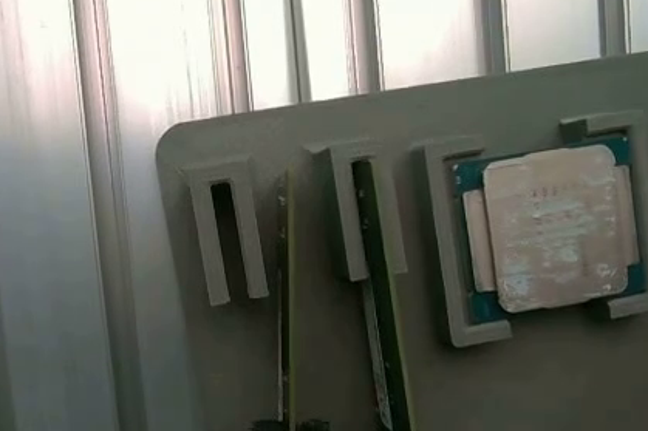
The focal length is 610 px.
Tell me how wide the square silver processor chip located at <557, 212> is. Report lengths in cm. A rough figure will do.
5
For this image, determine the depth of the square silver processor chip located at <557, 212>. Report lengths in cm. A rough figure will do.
17
